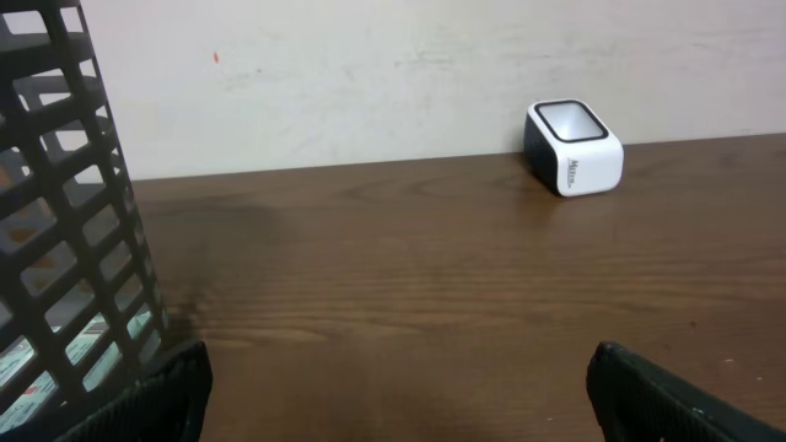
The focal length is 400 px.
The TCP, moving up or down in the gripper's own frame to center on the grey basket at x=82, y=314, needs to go 5.5cm down.
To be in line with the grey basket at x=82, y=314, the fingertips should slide 15.4cm to the left.
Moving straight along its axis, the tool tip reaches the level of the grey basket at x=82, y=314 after 8.4cm.
